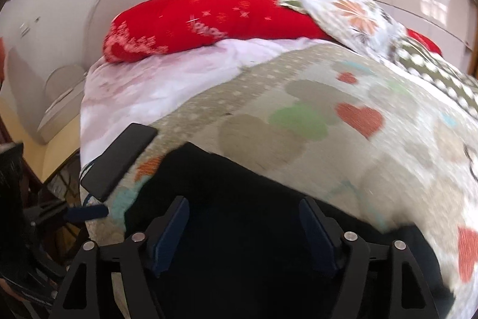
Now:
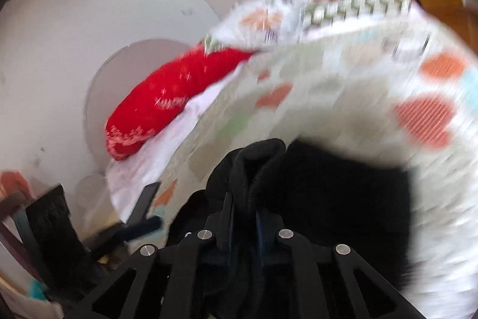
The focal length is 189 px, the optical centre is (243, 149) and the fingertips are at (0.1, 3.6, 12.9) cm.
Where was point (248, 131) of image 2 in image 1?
[329, 144]
